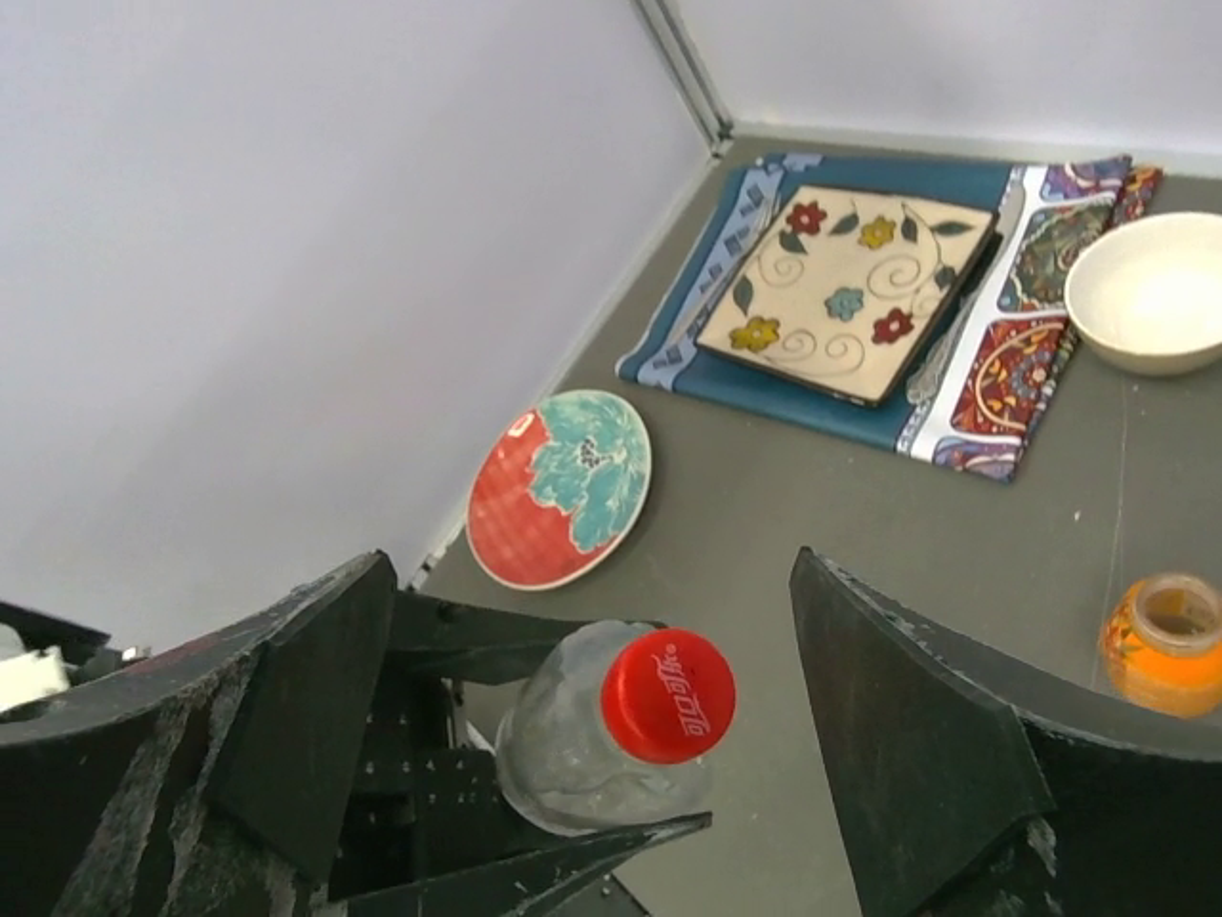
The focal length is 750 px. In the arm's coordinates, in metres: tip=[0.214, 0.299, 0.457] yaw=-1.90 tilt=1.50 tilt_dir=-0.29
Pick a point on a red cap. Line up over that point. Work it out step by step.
Red cap: pixel (669, 688)
Going straight down, the gripper lands at: (672, 631)
Gap right in the image ≈ -0.002 m
Gap up in the image ≈ -0.013 m
Image right, in the arm's axes = (cos(yaw), sin(yaw)) = (cos(-1.90), sin(-1.90)) = (-0.323, -0.946)
Image up, in the arm's axes = (-sin(yaw), cos(yaw)) = (0.946, -0.323)
Move = gap right × image right + gap up × image up = -0.002 × (-0.323, -0.946) + (-0.013) × (0.946, -0.323) = (-0.012, 0.006) m
New position = tip + move = (0.214, 0.299) + (-0.012, 0.006) = (0.202, 0.305) m
Length of the move = √((-0.012)² + 0.006²) = 0.013 m
Lined up already (within 0.02 m)? 0.013 < 0.02, so yes
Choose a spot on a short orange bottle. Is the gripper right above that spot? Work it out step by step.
Short orange bottle: pixel (1159, 640)
Going straight down, the gripper lands at: (672, 631)
Gap right in the image ≈ 0.138 m
Gap up in the image ≈ 0.073 m
Image right, in the arm's axes = (cos(yaw), sin(yaw)) = (cos(-1.90), sin(-1.90)) = (-0.323, -0.946)
Image up, in the arm's axes = (-sin(yaw), cos(yaw)) = (0.946, -0.323)
Move = gap right × image right + gap up × image up = 0.138 × (-0.323, -0.946) + 0.073 × (0.946, -0.323) = (0.024, -0.154) m
New position = tip + move = (0.214, 0.299) + (0.024, -0.154) = (0.238, 0.145) m
Length of the move = √(0.024² + (-0.154)²) = 0.156 m
Lined up (within 0.02 m)? 0.156 ≥ 0.02, so no
